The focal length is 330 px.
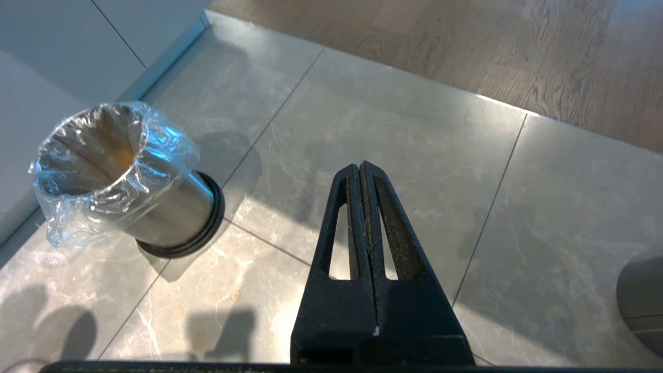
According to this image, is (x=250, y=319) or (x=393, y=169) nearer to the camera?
(x=250, y=319)

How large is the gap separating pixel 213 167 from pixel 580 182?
2.849 ft

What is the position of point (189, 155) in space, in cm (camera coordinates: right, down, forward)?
(-26.3, -6.4, 60.5)

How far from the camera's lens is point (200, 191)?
0.725m

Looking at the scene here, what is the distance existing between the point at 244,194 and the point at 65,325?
18.76 inches

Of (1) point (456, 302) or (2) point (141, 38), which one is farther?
(2) point (141, 38)

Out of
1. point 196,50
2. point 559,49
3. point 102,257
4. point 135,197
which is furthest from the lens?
point 196,50

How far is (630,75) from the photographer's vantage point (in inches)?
33.33

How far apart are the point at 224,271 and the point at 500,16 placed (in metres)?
1.042

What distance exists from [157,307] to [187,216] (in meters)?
0.215

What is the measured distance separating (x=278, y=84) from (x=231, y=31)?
0.293m

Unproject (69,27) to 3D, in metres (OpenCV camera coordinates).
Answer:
(-0.559, -0.347, 0.696)

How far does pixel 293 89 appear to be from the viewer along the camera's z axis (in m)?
0.934

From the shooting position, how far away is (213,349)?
2.200 feet

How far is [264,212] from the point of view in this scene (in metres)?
0.787

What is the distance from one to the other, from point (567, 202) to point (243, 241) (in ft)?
2.372

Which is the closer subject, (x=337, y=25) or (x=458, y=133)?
(x=458, y=133)

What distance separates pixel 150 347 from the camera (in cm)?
68.5

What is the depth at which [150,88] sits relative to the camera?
987 mm

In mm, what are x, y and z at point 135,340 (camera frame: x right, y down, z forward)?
(-415, 314, 695)

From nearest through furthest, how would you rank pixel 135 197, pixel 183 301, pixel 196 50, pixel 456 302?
pixel 135 197, pixel 456 302, pixel 183 301, pixel 196 50

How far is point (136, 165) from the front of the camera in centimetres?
53.2

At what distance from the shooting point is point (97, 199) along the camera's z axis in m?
0.511
